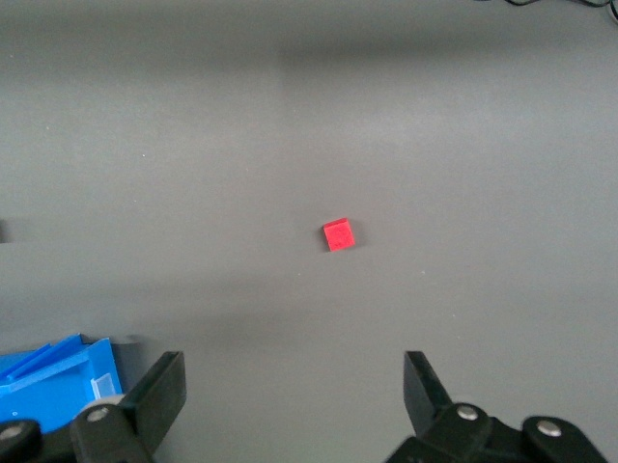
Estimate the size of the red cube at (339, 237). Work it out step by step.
Actual size: about 4.1 cm
Endpoints: (334, 221), (343, 248)
Apparent size = sqrt((343 - 334)^2 + (248 - 221)^2) = 28 px
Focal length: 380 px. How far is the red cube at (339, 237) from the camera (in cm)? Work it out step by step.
Distance = focal length * actual size / apparent size = 380 * 4.1 / 28 = 55.6 cm
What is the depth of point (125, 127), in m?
0.543
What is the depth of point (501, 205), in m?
0.549
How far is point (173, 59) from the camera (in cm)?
52.6
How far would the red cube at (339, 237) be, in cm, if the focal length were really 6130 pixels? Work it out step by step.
Distance = focal length * actual size / apparent size = 6130 * 4.1 / 28 = 897.6 cm
